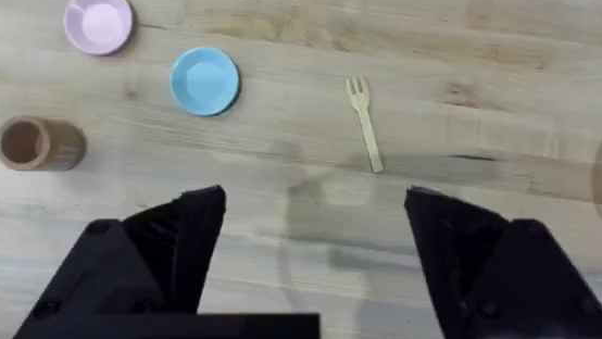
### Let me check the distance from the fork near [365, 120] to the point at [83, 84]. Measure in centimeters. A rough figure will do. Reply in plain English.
They're about 33 centimeters apart.

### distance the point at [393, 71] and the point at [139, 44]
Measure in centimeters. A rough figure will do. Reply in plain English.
Somewhere around 30 centimeters.

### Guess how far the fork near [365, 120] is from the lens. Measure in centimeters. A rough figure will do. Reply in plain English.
46 centimeters or so.

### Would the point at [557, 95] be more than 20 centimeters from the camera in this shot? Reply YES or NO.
YES.

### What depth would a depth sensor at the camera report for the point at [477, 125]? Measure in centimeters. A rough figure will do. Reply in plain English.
Looks like 46 centimeters.

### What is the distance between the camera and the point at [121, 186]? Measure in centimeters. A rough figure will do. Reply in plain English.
Around 47 centimeters.

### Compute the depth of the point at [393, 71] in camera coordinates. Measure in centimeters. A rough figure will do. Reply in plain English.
47 centimeters or so.

